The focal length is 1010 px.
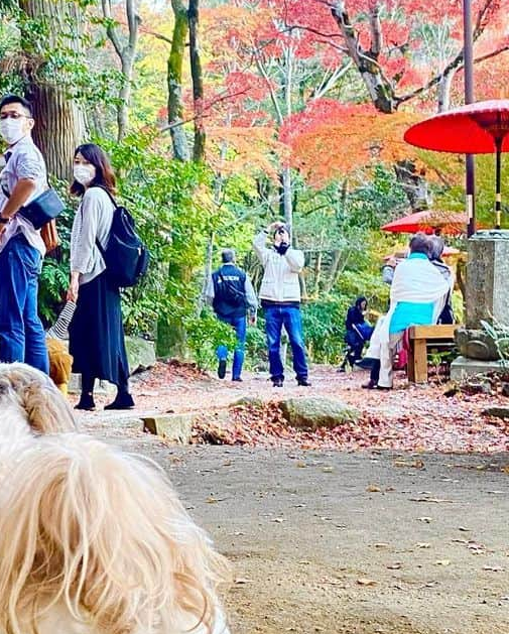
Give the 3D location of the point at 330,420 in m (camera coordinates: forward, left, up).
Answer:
(8.07, -0.59, -0.82)

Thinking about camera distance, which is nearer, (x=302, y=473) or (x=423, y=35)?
(x=302, y=473)

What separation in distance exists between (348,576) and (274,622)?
57 cm

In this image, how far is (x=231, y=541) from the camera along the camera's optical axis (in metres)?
4.00

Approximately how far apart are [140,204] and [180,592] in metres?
11.5

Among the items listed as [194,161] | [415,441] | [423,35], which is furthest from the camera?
[423,35]

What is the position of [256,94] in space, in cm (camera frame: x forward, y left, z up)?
(2177, -2, 473)

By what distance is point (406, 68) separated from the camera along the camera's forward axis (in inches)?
733

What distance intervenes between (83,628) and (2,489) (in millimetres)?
311

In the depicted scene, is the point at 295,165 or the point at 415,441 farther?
the point at 295,165

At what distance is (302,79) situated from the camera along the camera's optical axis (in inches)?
1001

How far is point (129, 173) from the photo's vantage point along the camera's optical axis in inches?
528

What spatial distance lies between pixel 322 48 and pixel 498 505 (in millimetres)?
20632

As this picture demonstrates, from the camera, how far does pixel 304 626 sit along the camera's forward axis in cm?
293

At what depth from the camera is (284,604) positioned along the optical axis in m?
3.13

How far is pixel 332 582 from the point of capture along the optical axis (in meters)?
3.40

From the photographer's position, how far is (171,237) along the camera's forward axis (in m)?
13.4

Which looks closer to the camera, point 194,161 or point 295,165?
point 194,161

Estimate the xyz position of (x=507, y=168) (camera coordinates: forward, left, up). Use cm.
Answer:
(1560, -375, 220)

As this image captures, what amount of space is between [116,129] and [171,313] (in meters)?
2.99

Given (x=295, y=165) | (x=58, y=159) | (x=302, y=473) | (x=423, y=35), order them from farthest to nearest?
(x=423, y=35)
(x=295, y=165)
(x=58, y=159)
(x=302, y=473)

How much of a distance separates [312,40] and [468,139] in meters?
9.67

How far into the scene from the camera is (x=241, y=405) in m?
8.75
